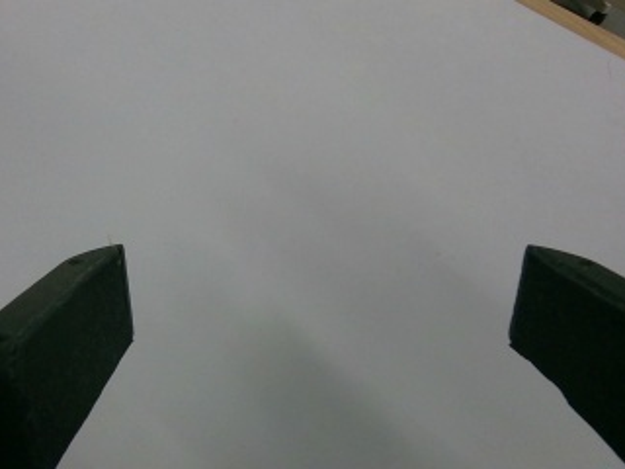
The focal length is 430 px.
Question: Which of the point at (12, 292) or the point at (481, 341) is the shorter distance from the camera?
Answer: The point at (12, 292)

Question: Where along the depth axis is the point at (450, 380), counting from the camera?
Answer: Approx. 15 centimeters

Question: The point at (272, 131) — depth?
Answer: Approx. 20 centimeters

